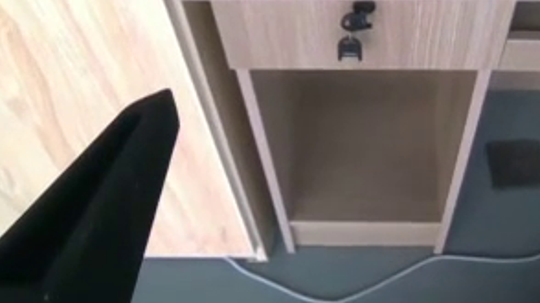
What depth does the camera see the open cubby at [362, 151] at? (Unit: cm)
113.2

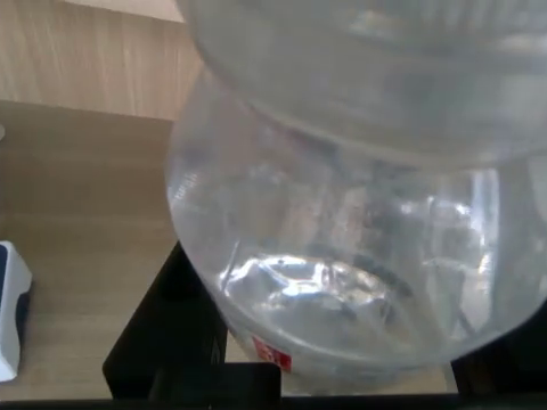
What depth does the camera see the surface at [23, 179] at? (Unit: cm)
48.0

